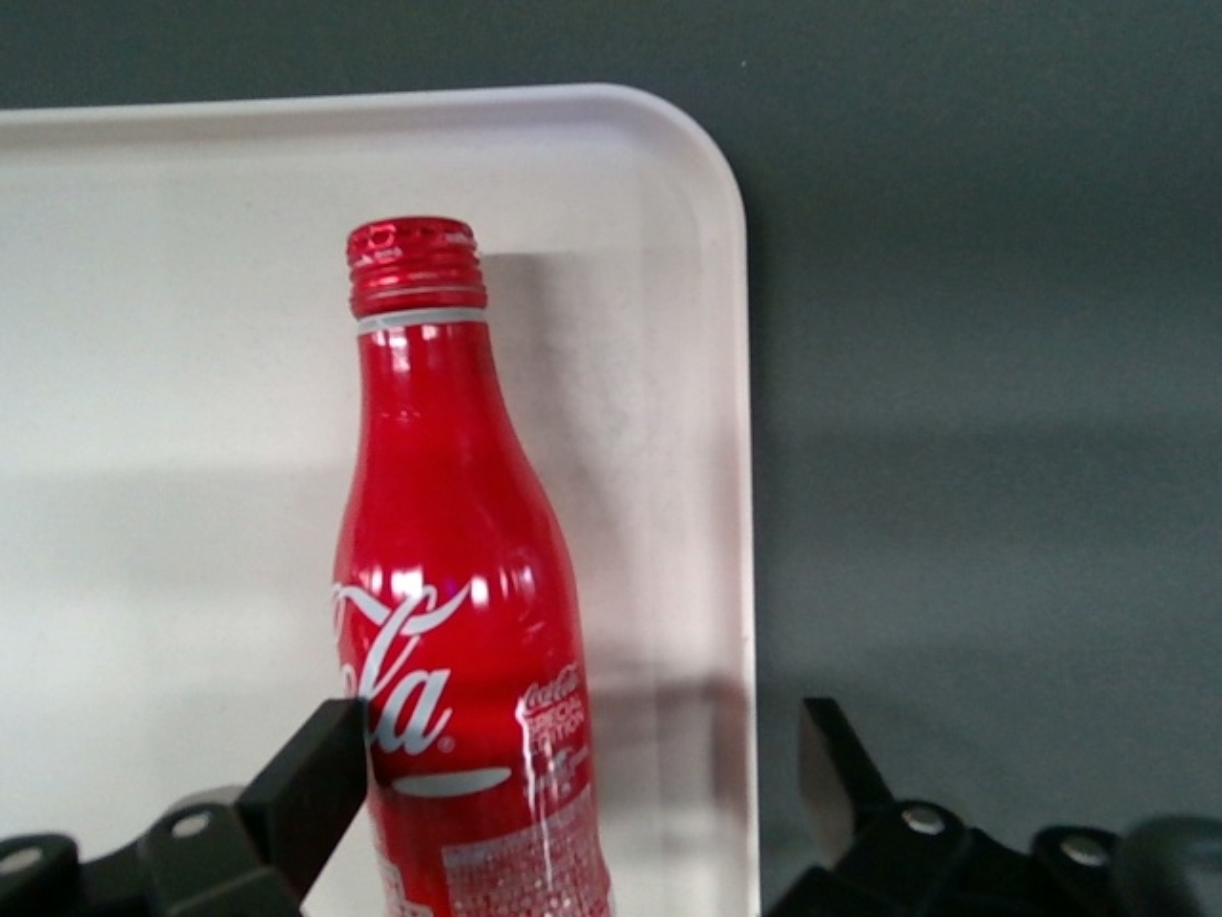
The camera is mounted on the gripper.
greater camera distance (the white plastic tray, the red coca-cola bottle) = white plastic tray
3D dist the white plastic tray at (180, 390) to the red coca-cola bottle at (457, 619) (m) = 0.109
